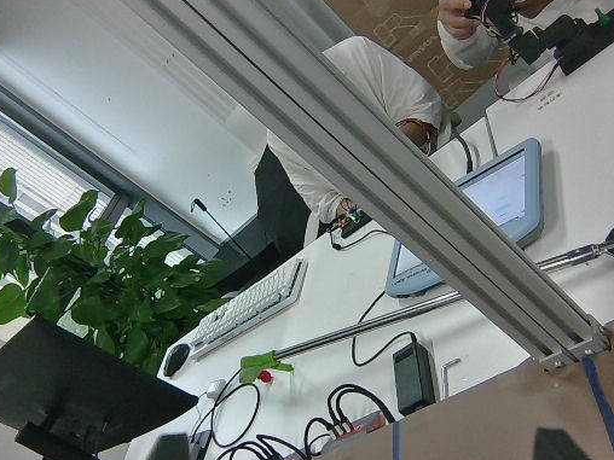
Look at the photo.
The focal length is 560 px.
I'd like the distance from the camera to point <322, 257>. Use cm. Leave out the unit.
131.3
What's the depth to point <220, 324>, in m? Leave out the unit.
1.470
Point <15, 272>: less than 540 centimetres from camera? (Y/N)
Y.
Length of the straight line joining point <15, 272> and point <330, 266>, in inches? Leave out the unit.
84.8
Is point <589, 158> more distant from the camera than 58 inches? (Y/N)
N.
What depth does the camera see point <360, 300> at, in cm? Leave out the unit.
106.5
